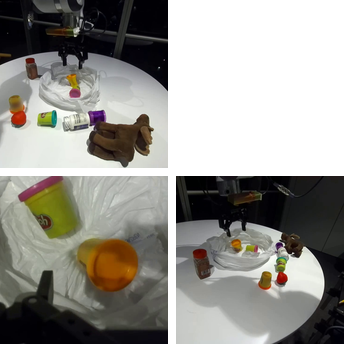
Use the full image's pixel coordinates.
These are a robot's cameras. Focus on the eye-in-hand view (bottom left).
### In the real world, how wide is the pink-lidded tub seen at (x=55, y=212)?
40 mm

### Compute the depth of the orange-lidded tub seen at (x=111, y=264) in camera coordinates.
204 mm

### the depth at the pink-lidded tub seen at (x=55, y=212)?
216 mm

